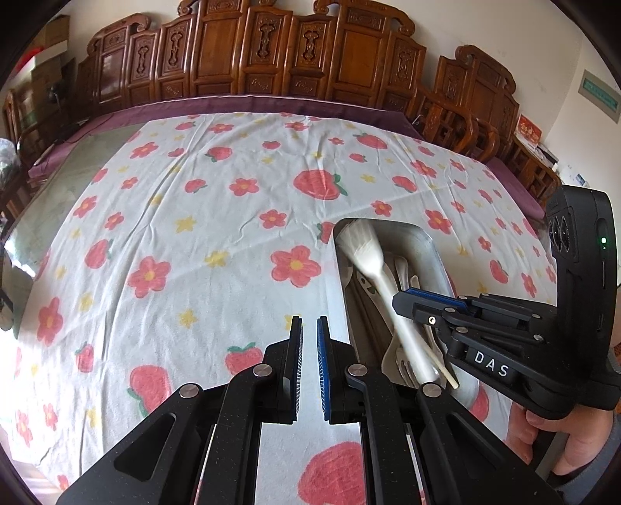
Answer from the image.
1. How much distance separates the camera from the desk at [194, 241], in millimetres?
~264 millimetres.
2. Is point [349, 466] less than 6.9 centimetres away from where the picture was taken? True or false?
False.
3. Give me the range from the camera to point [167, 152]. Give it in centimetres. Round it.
~37 centimetres.
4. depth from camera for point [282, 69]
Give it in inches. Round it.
~34 inches.
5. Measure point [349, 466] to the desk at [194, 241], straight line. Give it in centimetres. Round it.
~29 centimetres.
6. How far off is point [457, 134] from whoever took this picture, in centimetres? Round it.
~70 centimetres.
